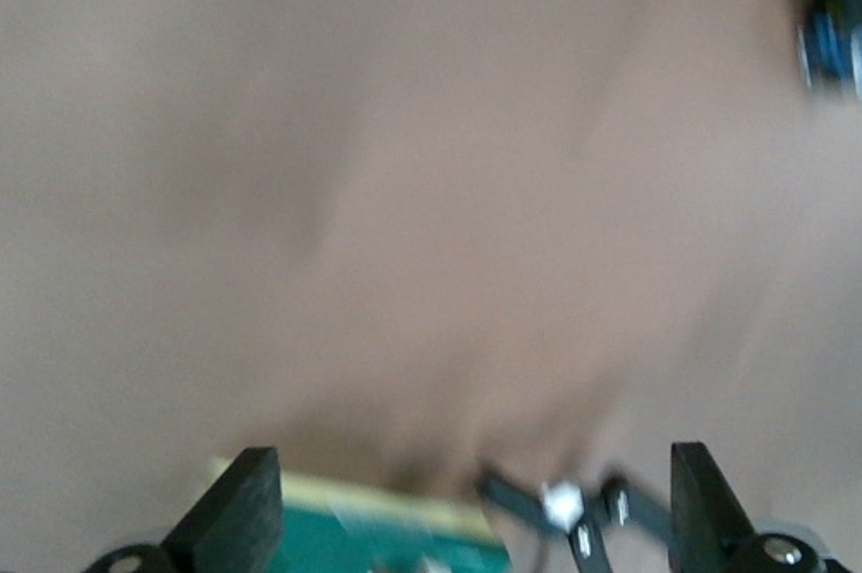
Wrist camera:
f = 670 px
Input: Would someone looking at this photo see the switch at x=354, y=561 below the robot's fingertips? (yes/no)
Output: Yes
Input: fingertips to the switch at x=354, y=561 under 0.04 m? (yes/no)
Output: No
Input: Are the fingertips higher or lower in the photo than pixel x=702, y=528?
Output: Higher
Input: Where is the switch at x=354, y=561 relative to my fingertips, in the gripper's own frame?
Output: Left: 0.043 m, down: 0.059 m, forward: 0.044 m
